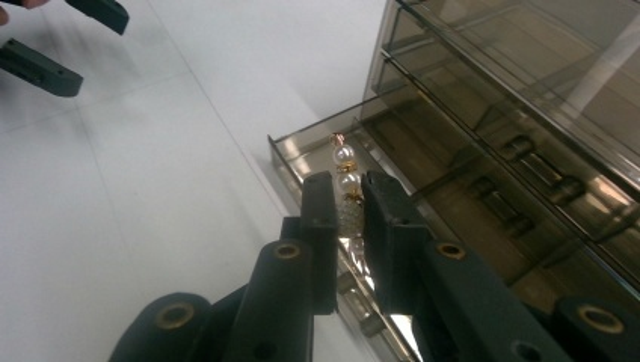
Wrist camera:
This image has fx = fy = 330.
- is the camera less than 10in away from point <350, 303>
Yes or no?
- Yes.
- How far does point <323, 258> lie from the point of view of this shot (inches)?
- 3.1in, roughly.
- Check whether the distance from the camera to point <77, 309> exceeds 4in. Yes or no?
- Yes.
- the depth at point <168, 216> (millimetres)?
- Approximately 212mm.
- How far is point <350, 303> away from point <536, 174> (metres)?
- About 0.116m, straight-line.
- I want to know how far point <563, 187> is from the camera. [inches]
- Point <563, 187> sits about 5.3in away.
